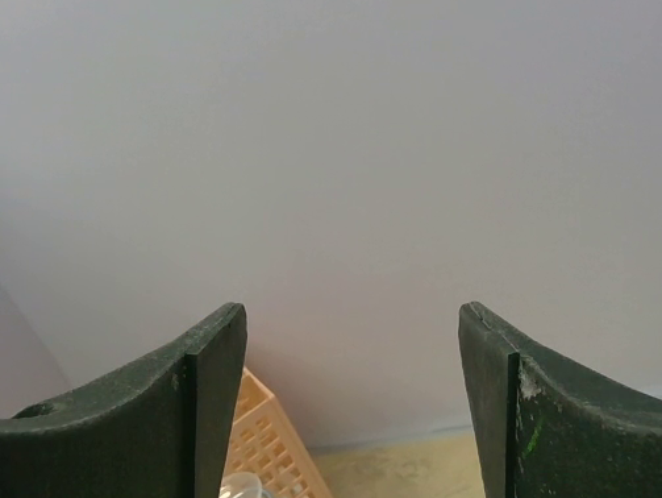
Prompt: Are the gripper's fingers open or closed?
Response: Open

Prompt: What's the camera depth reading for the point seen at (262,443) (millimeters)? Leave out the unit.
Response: 571

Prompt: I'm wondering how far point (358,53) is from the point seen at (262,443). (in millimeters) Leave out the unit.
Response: 459

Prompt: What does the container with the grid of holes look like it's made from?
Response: Plastic

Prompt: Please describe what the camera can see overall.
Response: Two dark gripper fingers reach in from the lower left and lower right, with a plain pale grey wall filling most of the view. Between them, near the bottom, is part of a peach-coloured holder with a grid of holes, with something clear and shiny by it. A tan surface runs along the base of the wall.

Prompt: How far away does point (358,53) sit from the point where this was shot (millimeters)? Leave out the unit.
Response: 609

